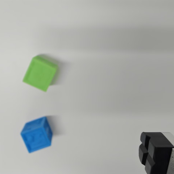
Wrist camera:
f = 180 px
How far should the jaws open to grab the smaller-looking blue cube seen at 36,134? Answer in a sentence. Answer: I'd estimate 2.9 inches.
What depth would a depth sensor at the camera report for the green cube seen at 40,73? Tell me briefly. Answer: 14.8 inches, roughly.
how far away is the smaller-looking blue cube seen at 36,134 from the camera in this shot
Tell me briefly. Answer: Estimated at 16.0 inches.
